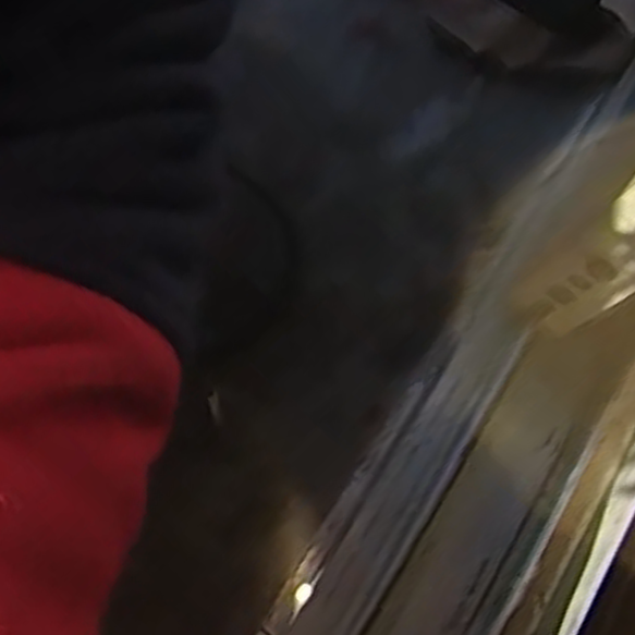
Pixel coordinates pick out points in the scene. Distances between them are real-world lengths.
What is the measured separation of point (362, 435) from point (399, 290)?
0.198 feet

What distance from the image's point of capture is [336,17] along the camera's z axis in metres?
0.400

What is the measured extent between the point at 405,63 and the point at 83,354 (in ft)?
0.809

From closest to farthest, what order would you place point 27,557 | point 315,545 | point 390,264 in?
point 27,557 < point 315,545 < point 390,264

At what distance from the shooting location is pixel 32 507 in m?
0.192

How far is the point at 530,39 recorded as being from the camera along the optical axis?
0.386 metres

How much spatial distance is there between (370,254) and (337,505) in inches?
3.99

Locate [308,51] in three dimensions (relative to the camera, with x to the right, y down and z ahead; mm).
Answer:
(-4, -123, 392)

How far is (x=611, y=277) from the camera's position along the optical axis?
0.281 meters

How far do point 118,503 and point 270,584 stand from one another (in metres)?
0.109

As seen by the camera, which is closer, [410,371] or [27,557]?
[27,557]

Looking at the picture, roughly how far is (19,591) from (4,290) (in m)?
0.072

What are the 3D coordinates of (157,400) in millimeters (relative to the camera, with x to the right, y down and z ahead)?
(-45, 23, 236)

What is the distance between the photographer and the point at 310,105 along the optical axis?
0.383 meters

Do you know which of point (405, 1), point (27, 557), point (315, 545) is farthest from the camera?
point (405, 1)

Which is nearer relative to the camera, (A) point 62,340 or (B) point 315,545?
(A) point 62,340

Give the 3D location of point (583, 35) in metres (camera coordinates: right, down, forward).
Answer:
(0.113, -0.122, 0.383)

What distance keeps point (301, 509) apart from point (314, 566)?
21 millimetres

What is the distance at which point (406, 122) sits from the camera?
0.388 m

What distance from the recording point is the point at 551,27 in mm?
384

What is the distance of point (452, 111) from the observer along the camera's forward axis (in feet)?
1.281

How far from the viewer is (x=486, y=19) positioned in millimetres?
390

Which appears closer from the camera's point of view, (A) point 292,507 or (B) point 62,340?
(B) point 62,340
